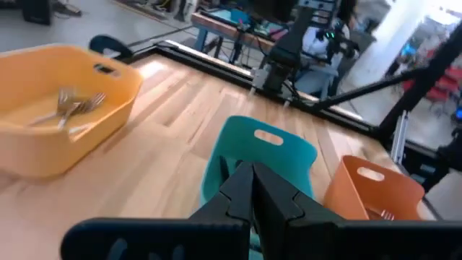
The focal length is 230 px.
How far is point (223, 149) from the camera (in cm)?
37.7
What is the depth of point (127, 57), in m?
0.558
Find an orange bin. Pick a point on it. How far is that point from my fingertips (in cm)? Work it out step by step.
Where the fingertips would meet: pixel (254, 173), depth ≈ 11.0 cm
Orange bin: pixel (368, 187), depth ≈ 38.6 cm
Forward = object depth - fingertip depth = 38.6 - 11.0 = 27.6 cm
Right of the fingertips ≈ 21.6 cm
Down from the fingertips ≈ 7.3 cm
Straight-line distance = √(forward² + right² + down²) = √(27.6² + 21.6² + 7.3²) = 35.8 cm
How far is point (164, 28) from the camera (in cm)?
412.2
